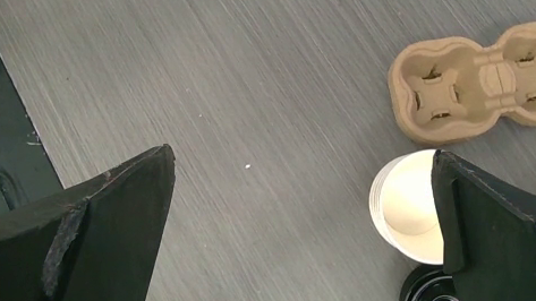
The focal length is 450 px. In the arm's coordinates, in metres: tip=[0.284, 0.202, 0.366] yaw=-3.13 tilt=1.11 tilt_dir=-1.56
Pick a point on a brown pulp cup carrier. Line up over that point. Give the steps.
Brown pulp cup carrier: at (451, 85)
Going straight down, the gripper lands at: (304, 198)
Error right in the image ≈ 0.161 m
Error up in the image ≈ 0.123 m
Image right, in the arm's axes = (cos(yaw), sin(yaw)) = (cos(-3.13), sin(-3.13)) = (-1.000, -0.012)
Image up, in the arm's axes = (-sin(yaw), cos(yaw)) = (0.012, -1.000)
Move = error right × image right + error up × image up = 0.161 × (-1.000, -0.012) + 0.123 × (0.012, -1.000) = (-0.160, -0.125) m
Target = tip + move = (0.284, 0.202) + (-0.160, -0.125) = (0.124, 0.077) m
Distance to move = √((-0.160)² + (-0.125)²) = 0.203 m
Lined up before the move (within 0.02 m)? 0.203 ≥ 0.02, so no
